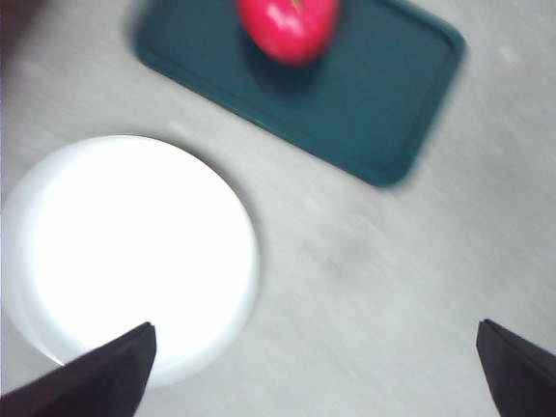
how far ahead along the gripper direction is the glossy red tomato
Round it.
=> about 25 cm
